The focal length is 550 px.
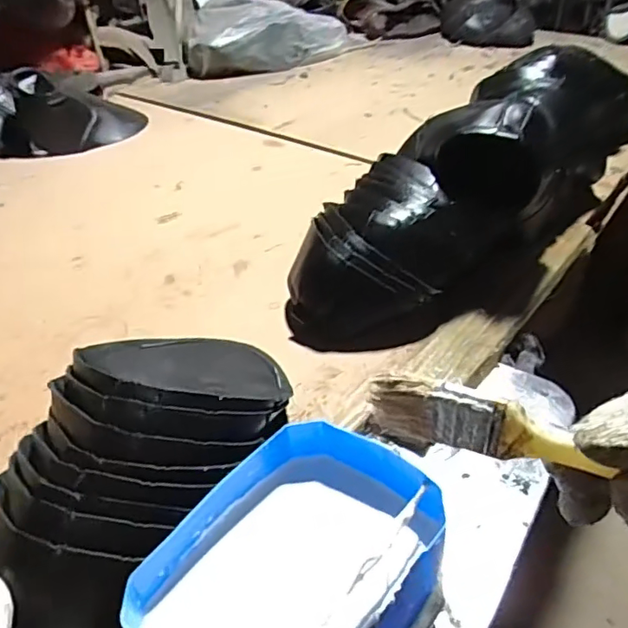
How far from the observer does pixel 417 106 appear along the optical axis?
1.19 metres

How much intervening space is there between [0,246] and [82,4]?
87.4cm

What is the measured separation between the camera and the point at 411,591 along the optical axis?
0.32 metres

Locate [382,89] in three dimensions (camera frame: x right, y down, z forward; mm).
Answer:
(160, -521, 1290)

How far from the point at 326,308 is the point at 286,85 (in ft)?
3.06

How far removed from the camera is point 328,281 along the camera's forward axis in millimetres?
612

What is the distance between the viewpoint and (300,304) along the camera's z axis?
25.01 inches

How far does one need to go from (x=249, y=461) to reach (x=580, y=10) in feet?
8.22

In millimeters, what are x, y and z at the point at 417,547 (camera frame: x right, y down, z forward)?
(62, 140, 326)

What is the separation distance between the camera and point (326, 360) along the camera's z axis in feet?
2.02

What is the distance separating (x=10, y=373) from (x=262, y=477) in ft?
1.23

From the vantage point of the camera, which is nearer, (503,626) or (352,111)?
(503,626)

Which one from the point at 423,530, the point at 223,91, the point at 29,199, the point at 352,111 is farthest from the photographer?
the point at 223,91

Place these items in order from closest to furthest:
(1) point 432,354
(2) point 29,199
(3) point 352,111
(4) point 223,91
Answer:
(1) point 432,354
(2) point 29,199
(3) point 352,111
(4) point 223,91

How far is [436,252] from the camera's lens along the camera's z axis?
24.72 inches

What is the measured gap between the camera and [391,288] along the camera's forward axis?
1.963 feet

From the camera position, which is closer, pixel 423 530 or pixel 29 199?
pixel 423 530

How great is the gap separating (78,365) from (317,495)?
22.9cm

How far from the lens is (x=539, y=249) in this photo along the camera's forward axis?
74.6cm

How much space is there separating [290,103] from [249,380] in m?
0.90

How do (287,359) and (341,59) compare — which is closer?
(287,359)

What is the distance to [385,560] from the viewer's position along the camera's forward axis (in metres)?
0.33

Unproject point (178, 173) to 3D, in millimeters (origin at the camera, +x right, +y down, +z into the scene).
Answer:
(-246, -256, 1023)
